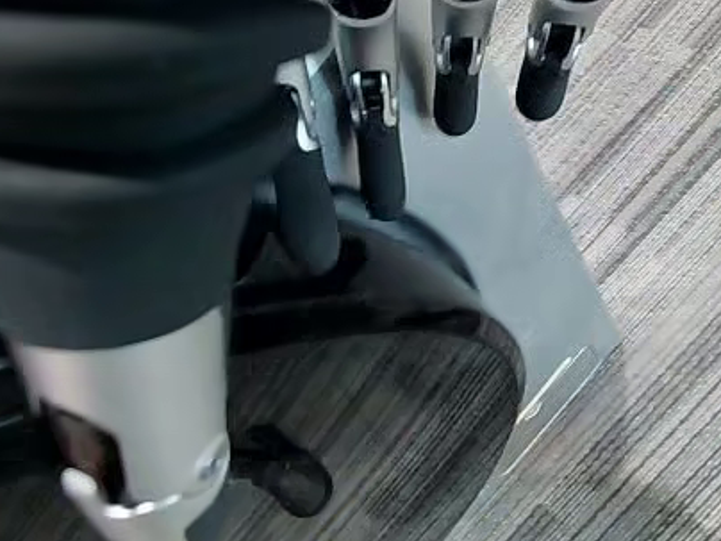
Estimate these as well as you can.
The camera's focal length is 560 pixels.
Prompt: Please give distance of the surface at (140,116) from the surface at (252,356).
Response: It comes to 9.8 cm.

Prompt: what is distance of the surface at (338,340) to the camera
Response: Roughly 15.7 cm from the viewpoint.

Prompt: Hey, which is nearer the camera, the surface at (279,395) or the surface at (659,97)?
Response: Looks like the surface at (279,395).

Prompt: Which is farther out, the surface at (372,179) or the surface at (140,116)?
Response: The surface at (372,179), I'd say.

Prompt: Say which is nearer to the lens: the surface at (638,133) or the surface at (252,356).
Response: The surface at (252,356), it seems.

